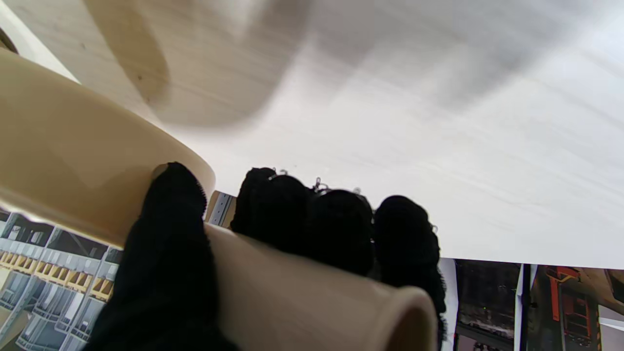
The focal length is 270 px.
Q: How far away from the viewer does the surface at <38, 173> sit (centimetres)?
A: 8.0 centimetres
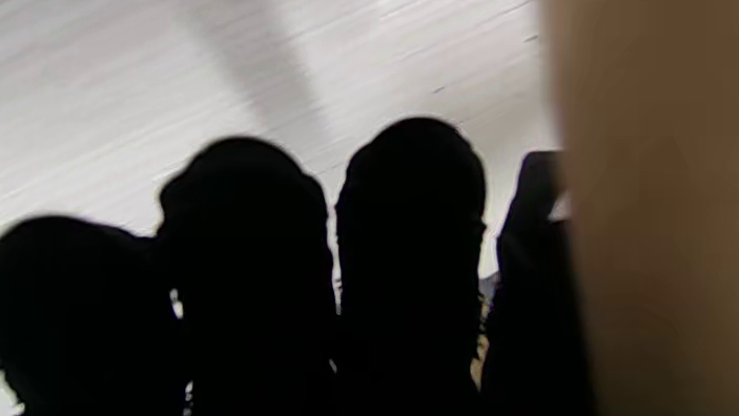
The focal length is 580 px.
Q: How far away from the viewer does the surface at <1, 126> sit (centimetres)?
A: 14.2 centimetres
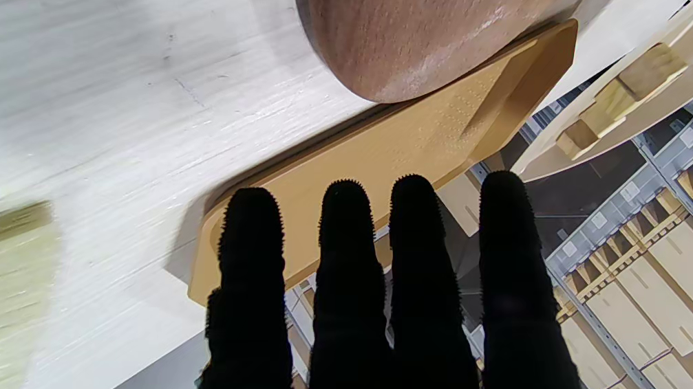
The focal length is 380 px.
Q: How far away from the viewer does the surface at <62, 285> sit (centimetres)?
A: 19.3 centimetres
